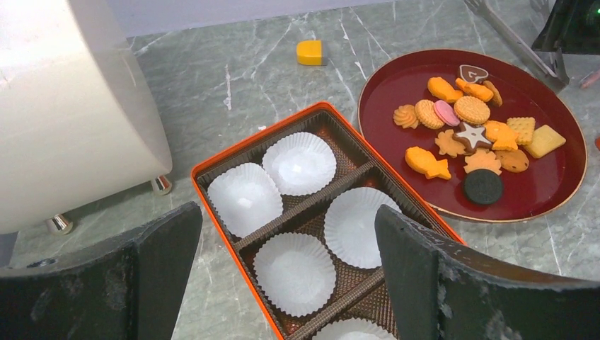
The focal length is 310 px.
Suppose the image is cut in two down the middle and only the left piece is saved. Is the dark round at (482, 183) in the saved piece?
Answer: No
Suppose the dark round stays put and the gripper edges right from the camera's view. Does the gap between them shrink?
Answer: Yes
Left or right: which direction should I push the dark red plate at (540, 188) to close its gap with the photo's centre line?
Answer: Left
